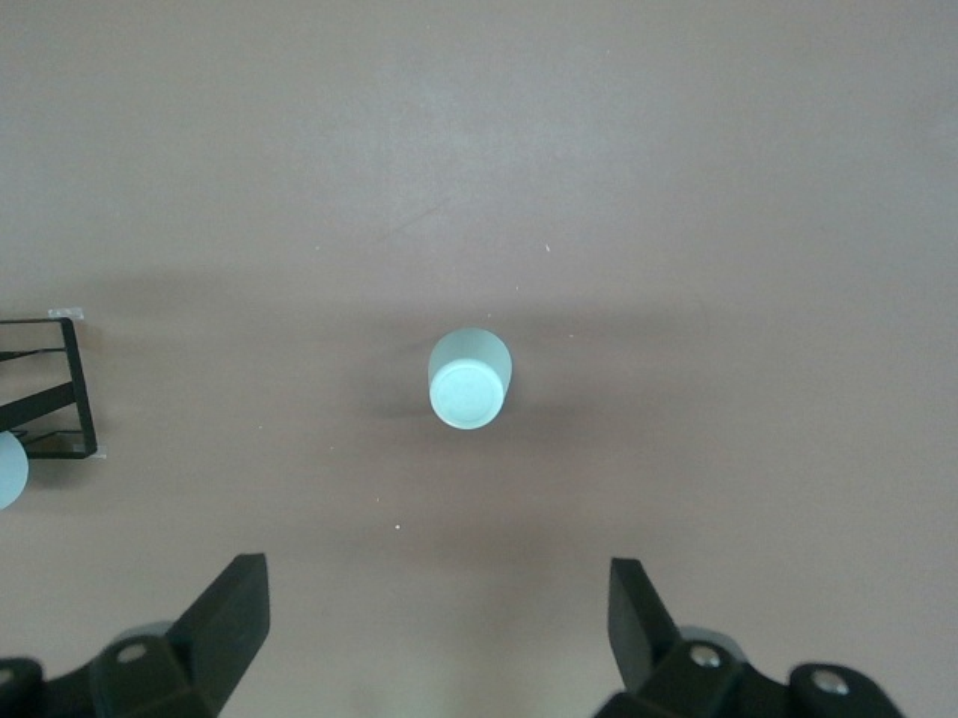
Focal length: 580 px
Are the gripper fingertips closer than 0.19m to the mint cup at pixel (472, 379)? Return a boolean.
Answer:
False
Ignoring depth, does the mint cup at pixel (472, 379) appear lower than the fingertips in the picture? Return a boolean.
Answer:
False
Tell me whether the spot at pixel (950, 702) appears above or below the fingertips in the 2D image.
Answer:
Below
